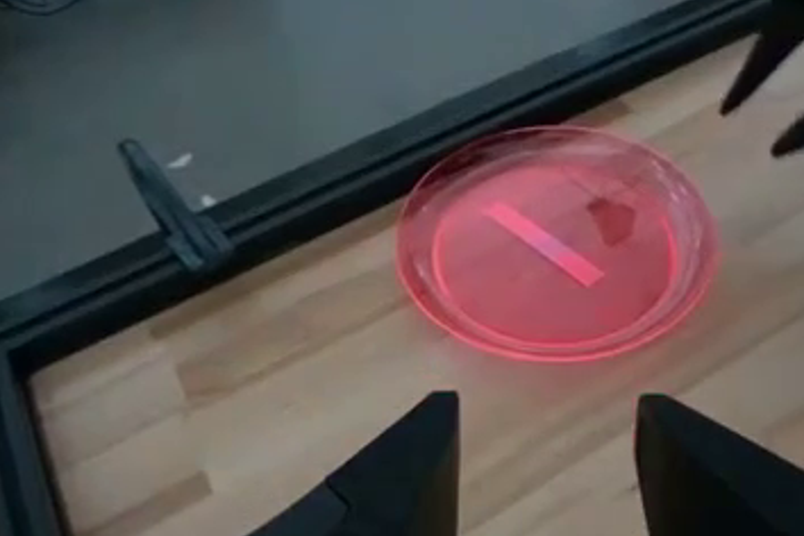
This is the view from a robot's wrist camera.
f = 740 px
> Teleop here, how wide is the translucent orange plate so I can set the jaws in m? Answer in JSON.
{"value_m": 0.159}
